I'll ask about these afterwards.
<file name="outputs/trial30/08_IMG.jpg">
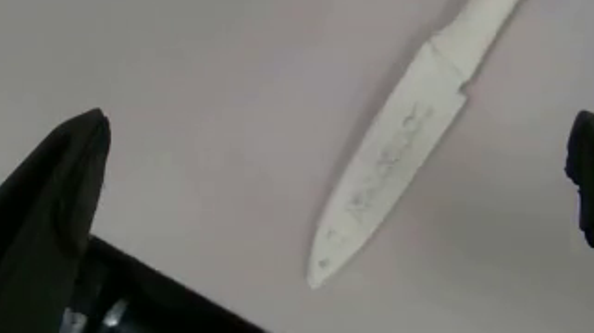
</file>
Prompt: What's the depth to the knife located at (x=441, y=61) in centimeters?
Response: Measured from the camera, the knife located at (x=441, y=61) is 23.8 cm away.

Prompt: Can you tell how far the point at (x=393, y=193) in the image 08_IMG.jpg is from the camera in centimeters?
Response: The point at (x=393, y=193) in the image 08_IMG.jpg has a depth from the camera of 24.5 cm.

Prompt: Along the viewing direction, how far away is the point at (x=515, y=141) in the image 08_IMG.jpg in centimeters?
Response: The distance between the camera and the point at (x=515, y=141) in the image 08_IMG.jpg comes out to 23.9 cm.

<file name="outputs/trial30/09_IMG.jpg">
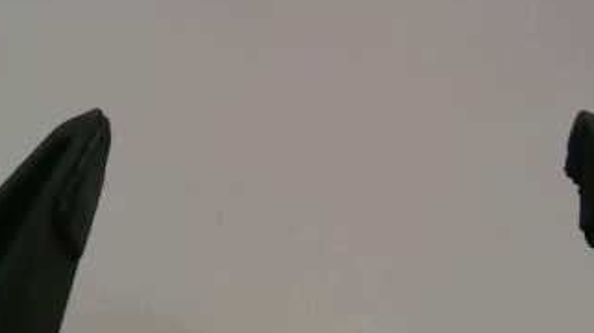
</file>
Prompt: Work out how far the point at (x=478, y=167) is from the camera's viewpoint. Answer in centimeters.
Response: The point at (x=478, y=167) is at a depth of 38.9 cm.

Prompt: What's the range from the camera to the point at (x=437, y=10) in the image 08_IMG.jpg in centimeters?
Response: The distance between the camera and the point at (x=437, y=10) in the image 08_IMG.jpg comes out to 24.0 cm.

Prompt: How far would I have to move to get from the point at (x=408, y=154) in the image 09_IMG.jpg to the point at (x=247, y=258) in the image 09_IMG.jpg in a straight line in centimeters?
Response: As the crow flies, the point at (x=408, y=154) in the image 09_IMG.jpg to the point at (x=247, y=258) in the image 09_IMG.jpg is 13.0 cm.

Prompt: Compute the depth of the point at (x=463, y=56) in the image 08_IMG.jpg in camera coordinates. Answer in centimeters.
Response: Along the camera's viewing axis, the point at (x=463, y=56) in the image 08_IMG.jpg is 23.7 cm out.

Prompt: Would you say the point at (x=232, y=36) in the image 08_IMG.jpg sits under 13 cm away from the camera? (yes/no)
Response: no

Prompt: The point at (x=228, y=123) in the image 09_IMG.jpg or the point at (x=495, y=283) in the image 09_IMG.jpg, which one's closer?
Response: Of the point at (x=495, y=283) in the image 09_IMG.jpg and the point at (x=228, y=123) in the image 09_IMG.jpg, the camera is closer to the point at (x=495, y=283) in the image 09_IMG.jpg.

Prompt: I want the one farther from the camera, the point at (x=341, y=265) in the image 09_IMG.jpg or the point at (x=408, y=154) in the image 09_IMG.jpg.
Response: From the camera's viewpoint, the farther of the point at (x=341, y=265) in the image 09_IMG.jpg and the point at (x=408, y=154) in the image 09_IMG.jpg is the point at (x=408, y=154) in the image 09_IMG.jpg.

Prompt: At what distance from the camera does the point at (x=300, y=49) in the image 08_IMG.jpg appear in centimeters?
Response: The point at (x=300, y=49) in the image 08_IMG.jpg has a depth from the camera of 25.0 cm.

